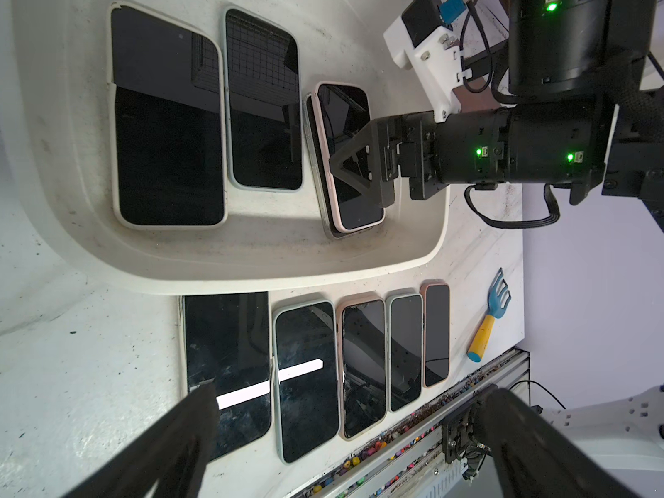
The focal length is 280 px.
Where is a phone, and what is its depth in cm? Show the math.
Pixel: (263, 101)
Endpoints: (226, 101), (300, 97)
Size in pixels = √((300 - 226)² + (101 - 97)²) = 74 px
Real size ≈ 7.4 cm
Depth = focal length × real size / size in pixels = 280 × 7.4 / 74 = 28.0 cm
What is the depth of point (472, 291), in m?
0.552
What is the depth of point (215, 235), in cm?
24.3
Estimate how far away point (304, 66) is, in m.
0.304
